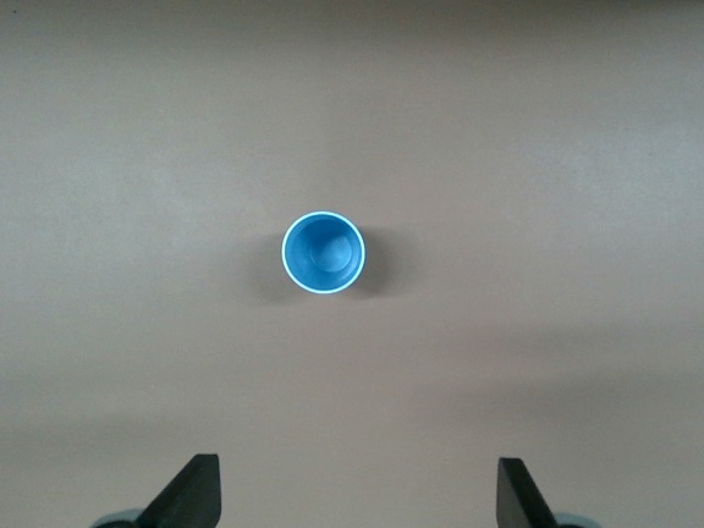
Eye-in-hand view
<question>Say whether the cup at pixel x=324, y=251 is left of the gripper.</question>
<answer>Yes.</answer>
